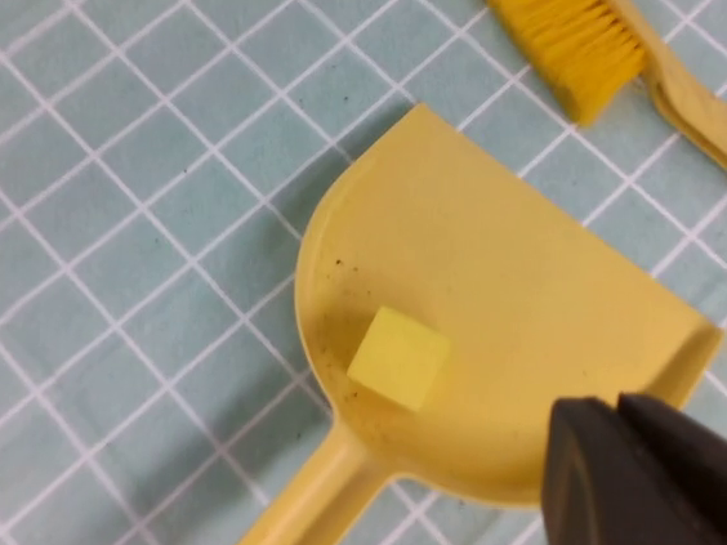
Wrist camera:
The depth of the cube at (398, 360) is 364 mm.
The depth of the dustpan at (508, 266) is 393 mm.
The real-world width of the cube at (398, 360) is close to 38 mm.
